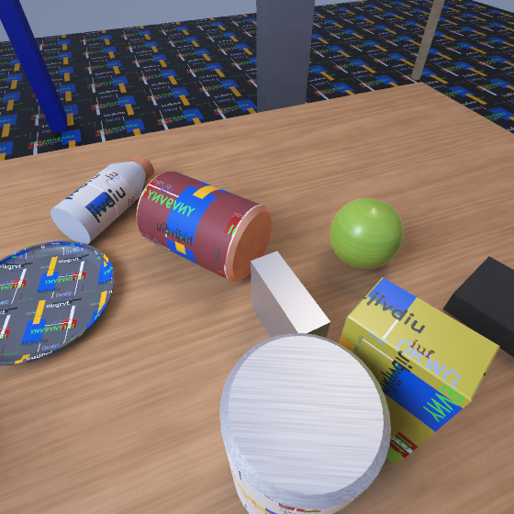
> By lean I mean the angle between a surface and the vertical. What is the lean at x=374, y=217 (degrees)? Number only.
68
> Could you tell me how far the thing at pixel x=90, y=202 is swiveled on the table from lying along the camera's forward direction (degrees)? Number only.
25
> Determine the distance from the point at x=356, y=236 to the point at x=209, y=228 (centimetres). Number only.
13
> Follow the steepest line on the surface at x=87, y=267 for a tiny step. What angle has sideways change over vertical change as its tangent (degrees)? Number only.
90
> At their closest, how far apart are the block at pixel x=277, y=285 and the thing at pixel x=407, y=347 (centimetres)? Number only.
2
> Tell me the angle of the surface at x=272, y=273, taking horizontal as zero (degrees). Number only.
0
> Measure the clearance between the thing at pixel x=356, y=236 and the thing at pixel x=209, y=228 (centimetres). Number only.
6
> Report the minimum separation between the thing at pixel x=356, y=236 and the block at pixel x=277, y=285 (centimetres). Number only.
7
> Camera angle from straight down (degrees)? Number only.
43
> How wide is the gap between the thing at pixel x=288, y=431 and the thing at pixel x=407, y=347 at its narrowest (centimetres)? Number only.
1
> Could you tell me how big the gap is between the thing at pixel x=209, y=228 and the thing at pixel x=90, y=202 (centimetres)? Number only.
5
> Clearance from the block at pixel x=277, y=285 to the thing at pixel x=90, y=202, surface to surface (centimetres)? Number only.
18
